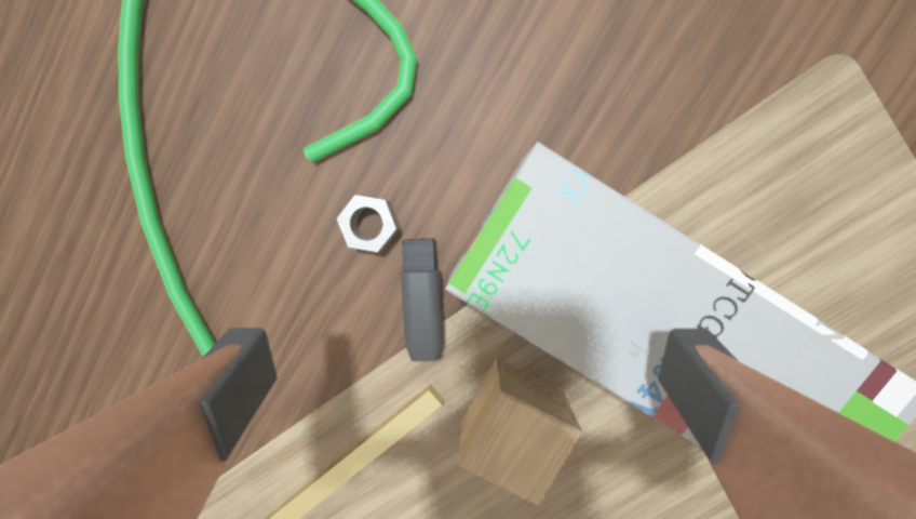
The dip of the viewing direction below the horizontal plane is 82 degrees.
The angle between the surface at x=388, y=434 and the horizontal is 0 degrees.
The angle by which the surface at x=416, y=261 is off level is 0 degrees.
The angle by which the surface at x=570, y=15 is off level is 0 degrees.
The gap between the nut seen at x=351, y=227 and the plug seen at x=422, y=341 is 4 mm.
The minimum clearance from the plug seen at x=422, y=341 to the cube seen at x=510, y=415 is 21 mm.
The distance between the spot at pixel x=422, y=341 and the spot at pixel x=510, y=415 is 42 mm.
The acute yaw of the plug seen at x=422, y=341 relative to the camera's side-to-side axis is 87 degrees.
